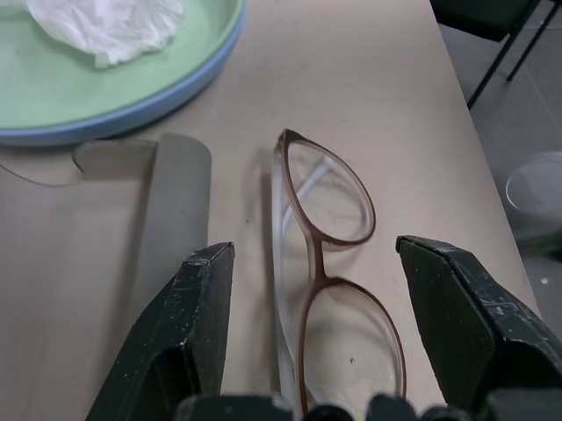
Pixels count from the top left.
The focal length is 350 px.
**Where in the image do you see a blue plate, and how far from the camera (in mm)?**
column 132, row 112, 155 millimeters

